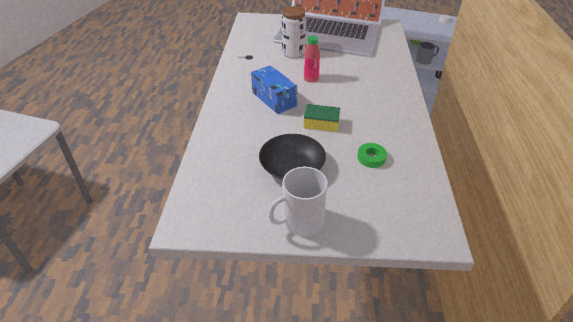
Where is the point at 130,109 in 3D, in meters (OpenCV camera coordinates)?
(-0.937, -0.309, 2.591)

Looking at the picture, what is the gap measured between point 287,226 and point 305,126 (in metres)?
0.327

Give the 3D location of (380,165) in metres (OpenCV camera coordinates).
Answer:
(0.223, 0.011, 0.993)

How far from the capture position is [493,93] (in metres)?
1.232

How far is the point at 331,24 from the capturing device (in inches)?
59.74

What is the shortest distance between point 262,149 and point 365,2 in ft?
2.759

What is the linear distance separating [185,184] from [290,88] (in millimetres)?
373

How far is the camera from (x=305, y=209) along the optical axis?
79.8 centimetres

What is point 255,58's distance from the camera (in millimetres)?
1359

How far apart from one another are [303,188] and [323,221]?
3.09 inches

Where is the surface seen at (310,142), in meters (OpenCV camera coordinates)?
(0.060, -0.044, 1.022)

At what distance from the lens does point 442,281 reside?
5.430 feet

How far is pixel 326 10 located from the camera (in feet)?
5.103

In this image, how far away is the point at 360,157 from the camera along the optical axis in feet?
3.265

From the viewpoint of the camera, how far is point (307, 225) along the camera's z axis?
2.734 feet

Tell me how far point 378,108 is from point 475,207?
1.634ft

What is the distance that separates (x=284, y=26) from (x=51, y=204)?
146.3 cm

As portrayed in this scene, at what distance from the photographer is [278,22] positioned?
1.554 metres
